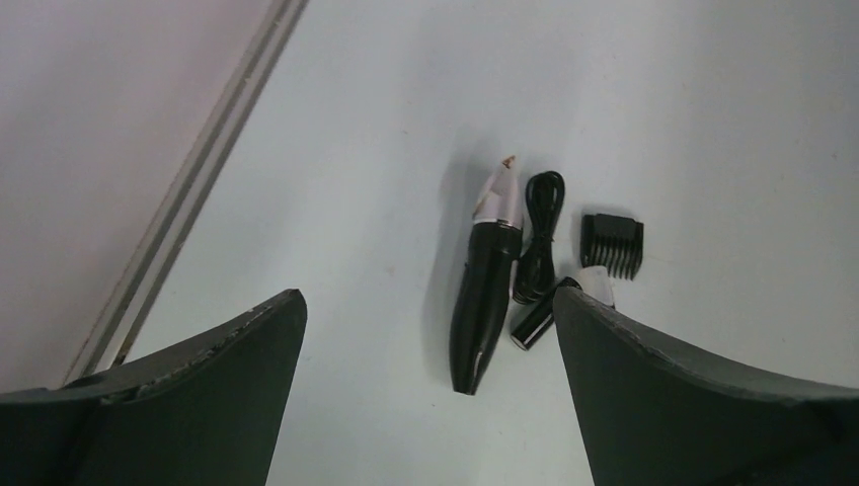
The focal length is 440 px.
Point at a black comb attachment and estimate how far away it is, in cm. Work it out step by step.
Location: (613, 233)
Edge pixels: (581, 241), (642, 250)
Span in the image = √((642 − 581)² + (250 − 241)²) = 62 px
Real span ≈ 4.8 cm
Distance from the camera = focal length × real span / span in the image = 440 × 4.8 / 62 = 34.1 cm
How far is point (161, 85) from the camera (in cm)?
38.0
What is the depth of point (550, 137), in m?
0.391
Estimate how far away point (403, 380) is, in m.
0.323
